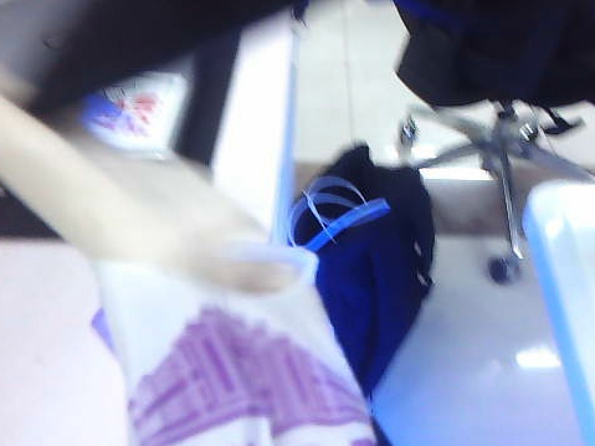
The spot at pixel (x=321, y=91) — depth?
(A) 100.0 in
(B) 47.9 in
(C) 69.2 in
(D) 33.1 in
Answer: (C) 69.2 in
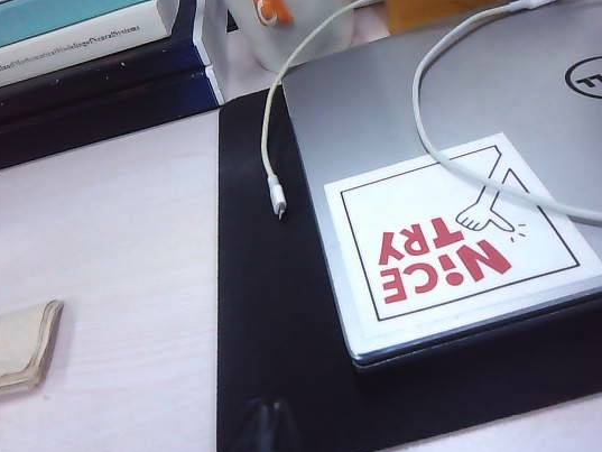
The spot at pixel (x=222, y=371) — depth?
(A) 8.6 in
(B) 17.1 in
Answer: (A) 8.6 in
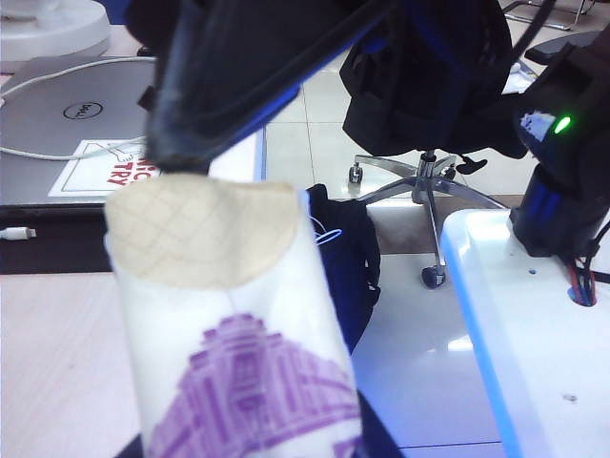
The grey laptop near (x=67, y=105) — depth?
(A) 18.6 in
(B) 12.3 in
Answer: (A) 18.6 in
